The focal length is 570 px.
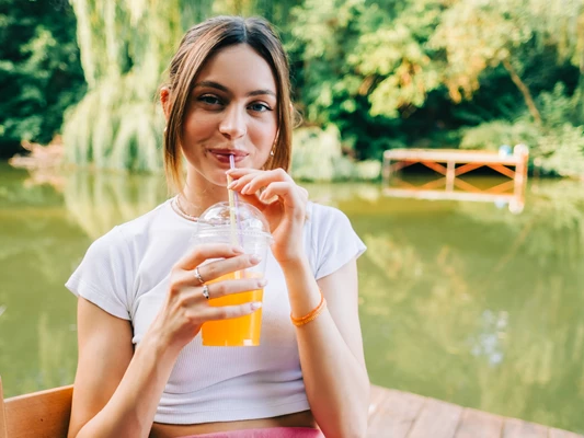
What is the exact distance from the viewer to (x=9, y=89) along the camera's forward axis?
15.2 meters

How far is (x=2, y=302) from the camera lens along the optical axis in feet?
13.4

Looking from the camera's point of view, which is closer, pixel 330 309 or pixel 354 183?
pixel 330 309

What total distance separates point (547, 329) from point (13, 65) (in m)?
15.1

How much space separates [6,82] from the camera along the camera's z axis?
50.0 feet

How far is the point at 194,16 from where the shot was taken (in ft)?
28.9

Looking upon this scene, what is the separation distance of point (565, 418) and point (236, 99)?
2623 mm

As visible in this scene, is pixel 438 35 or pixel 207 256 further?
pixel 438 35

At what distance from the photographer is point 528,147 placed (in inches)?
538

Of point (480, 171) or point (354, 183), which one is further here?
point (480, 171)

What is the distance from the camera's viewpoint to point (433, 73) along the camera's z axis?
1233cm

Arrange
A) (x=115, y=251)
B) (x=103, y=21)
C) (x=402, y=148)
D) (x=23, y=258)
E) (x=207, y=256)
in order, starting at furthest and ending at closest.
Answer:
(x=402, y=148), (x=103, y=21), (x=23, y=258), (x=115, y=251), (x=207, y=256)

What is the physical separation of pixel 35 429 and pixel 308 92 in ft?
41.0

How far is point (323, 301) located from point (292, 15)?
1243cm

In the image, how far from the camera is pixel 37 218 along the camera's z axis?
6.97m

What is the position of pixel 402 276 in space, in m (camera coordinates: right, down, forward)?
(0.97, 0.51, 5.06)

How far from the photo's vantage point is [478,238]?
6.66 meters

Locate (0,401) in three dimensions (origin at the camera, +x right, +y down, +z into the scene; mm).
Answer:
(-437, 274, 849)

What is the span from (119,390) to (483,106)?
1538 centimetres

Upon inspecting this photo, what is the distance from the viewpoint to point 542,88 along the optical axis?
14.5 m

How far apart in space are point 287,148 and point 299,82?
12658 mm

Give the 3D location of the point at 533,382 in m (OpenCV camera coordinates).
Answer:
(1.34, 0.91, 3.22)

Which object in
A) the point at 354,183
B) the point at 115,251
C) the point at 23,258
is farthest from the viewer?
the point at 354,183
